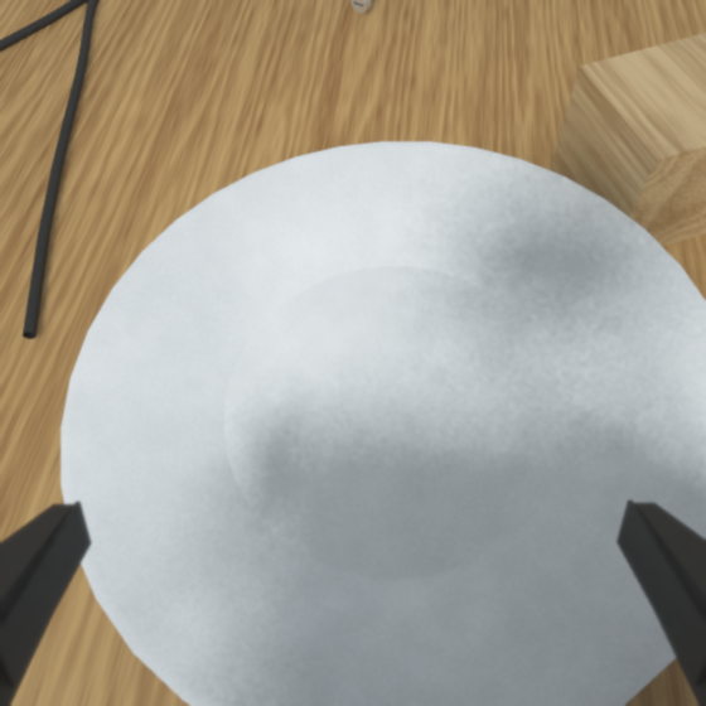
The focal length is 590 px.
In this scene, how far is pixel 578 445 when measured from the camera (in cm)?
16.0

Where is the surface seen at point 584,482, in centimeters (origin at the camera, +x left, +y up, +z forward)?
(-6.1, -3.4, 15.4)

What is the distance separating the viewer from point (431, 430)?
16.7 centimetres

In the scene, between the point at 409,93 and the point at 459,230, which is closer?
the point at 459,230

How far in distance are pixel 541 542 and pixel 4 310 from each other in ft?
0.626

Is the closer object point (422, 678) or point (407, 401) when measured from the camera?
point (422, 678)

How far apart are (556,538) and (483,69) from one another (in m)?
0.199

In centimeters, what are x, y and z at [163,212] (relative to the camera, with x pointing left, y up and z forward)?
(7.3, 5.4, 22.4)

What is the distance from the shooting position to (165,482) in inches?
6.20

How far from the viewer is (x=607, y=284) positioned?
0.174 m

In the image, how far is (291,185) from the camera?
198 millimetres

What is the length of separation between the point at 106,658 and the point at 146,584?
0.095ft

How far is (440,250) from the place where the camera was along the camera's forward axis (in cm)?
19.6

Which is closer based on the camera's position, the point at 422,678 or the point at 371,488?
the point at 422,678

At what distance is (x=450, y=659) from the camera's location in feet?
0.426

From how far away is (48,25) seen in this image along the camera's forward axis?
295 mm

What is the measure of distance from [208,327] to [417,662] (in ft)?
0.367

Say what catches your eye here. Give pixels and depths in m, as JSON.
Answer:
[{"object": "cube", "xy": [642, 136], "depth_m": 0.163}, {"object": "plate", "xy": [388, 436], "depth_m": 0.168}]
